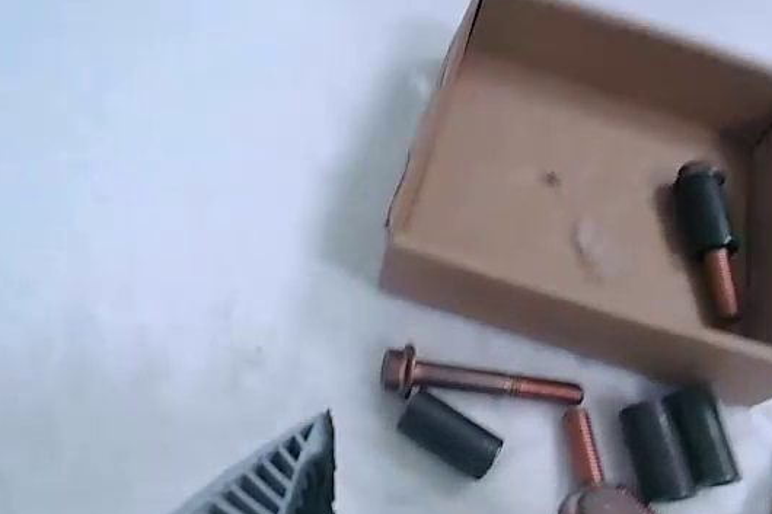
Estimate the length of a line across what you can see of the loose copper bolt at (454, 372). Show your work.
Real size ≈ 7.4 cm
Opposite edges: (382, 367), (573, 382)
Size in pixels = √((573 - 382)² + (382 - 367)²) = 192 px
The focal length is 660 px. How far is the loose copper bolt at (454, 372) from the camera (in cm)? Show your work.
Depth = focal length · real size / size in pixels = 660 · 7.4 / 192 = 25.4 cm
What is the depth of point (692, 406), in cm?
24.1
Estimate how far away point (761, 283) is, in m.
0.277
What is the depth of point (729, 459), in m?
0.232
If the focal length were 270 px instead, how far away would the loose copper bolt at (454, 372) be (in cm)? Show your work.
Depth = focal length · real size / size in pixels = 270 · 7.4 / 192 = 10.4 cm
